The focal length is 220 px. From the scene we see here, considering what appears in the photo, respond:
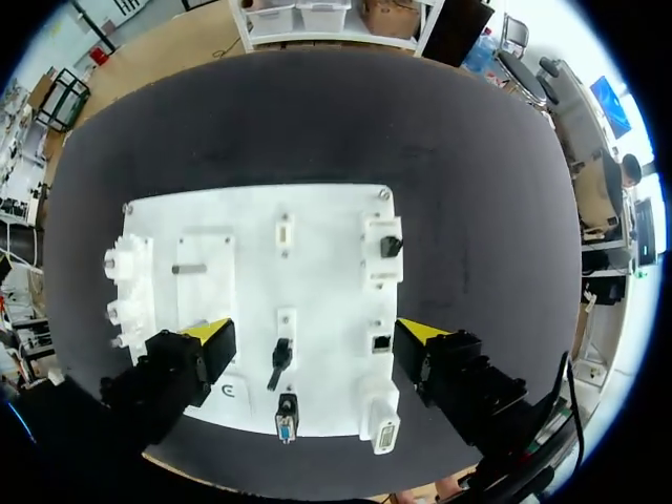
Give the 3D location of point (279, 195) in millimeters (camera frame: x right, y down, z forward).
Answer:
(-38, -43, 187)

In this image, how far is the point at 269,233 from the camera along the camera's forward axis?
0.603ft

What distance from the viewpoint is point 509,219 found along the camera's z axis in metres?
0.198

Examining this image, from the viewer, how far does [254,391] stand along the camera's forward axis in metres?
0.171

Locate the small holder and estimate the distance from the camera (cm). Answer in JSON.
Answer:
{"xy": [282, 229], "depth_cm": 17.1}

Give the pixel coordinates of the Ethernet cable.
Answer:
(278, 358)

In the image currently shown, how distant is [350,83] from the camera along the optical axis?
0.682ft

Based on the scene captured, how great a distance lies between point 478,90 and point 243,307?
424 mm

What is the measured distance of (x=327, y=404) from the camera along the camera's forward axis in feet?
0.564

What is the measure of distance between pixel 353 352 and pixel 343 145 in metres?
0.191

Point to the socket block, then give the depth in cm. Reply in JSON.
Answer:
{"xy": [375, 270], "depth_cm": 16.3}

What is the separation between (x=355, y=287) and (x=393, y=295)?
0.034m

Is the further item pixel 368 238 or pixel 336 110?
pixel 336 110

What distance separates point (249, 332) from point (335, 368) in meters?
0.082

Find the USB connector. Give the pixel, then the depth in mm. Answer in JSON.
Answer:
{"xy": [391, 246], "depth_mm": 134}

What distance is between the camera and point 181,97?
0.666ft

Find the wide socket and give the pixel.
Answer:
(383, 435)

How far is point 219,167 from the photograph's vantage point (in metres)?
0.196

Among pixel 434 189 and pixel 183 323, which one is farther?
pixel 434 189

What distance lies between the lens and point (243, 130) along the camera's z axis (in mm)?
199

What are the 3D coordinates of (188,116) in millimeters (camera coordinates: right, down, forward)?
(-165, -158, 200)

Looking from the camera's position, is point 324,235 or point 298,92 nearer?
point 324,235

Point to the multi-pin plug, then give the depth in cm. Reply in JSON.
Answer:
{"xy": [286, 425], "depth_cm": 12.8}
